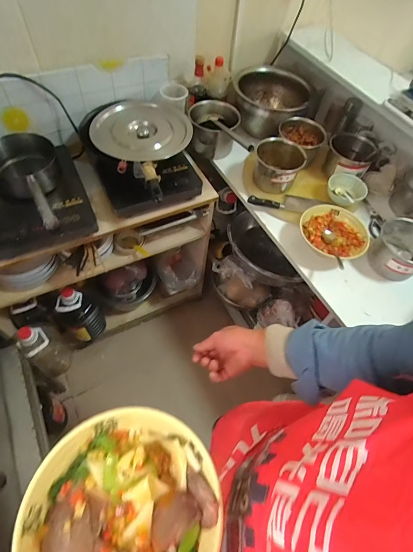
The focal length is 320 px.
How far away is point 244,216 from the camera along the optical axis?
3.826 feet

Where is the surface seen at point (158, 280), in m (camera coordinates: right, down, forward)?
(-0.212, 0.018, 1.406)

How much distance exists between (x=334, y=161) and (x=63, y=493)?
3.442ft

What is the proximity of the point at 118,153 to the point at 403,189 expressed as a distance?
84.9 cm

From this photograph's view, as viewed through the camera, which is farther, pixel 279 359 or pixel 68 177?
pixel 68 177

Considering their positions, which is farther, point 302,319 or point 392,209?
point 302,319

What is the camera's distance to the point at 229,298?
1.178m

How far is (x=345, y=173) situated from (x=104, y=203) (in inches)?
29.33

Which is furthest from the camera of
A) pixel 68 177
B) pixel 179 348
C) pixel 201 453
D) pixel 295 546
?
pixel 179 348

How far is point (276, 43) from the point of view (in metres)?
1.076

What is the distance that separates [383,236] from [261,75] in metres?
0.750

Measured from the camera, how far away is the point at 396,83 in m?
0.977

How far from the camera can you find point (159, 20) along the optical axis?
0.893m

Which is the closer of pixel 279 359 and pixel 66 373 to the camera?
pixel 279 359

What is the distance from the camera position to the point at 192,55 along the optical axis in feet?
3.231

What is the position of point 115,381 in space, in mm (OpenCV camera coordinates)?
(-400, 462, 1393)

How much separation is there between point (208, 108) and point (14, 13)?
0.548 meters

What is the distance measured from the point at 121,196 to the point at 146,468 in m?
0.719

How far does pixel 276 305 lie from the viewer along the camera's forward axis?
1187mm

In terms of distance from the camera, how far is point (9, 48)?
76.7 cm

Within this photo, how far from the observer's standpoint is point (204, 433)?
4.706 feet

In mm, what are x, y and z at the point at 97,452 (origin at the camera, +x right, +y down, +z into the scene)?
(-124, 202, 362)

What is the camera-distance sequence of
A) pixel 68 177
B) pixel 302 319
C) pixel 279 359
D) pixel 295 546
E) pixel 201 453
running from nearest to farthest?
1. pixel 295 546
2. pixel 201 453
3. pixel 279 359
4. pixel 68 177
5. pixel 302 319
